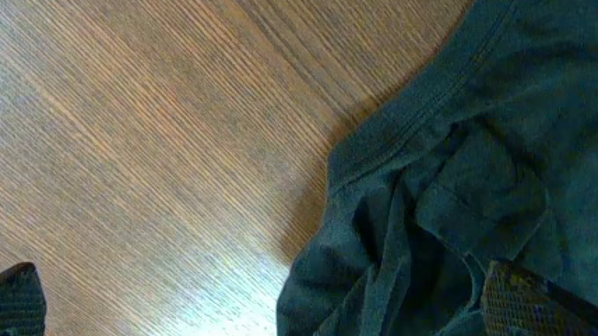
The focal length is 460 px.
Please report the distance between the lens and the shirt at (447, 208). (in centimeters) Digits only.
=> 24.7
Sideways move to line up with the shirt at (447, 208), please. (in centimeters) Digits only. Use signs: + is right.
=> +9.9
